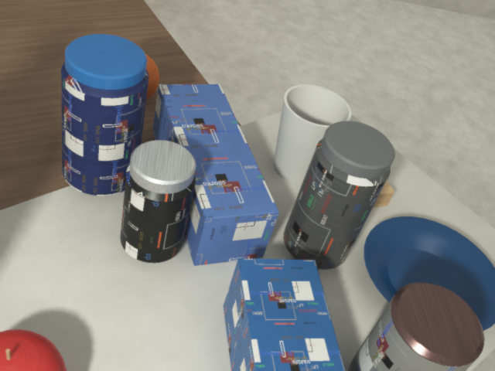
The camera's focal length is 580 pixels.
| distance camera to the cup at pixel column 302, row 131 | 62.5 centimeters |
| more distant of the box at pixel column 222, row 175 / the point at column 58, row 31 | the point at column 58, row 31 |
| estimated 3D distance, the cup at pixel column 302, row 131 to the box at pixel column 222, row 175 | 11.3 centimeters |
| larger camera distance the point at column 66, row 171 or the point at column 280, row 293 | the point at column 66, row 171 |
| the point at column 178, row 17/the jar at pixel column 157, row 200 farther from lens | the point at column 178, row 17 |
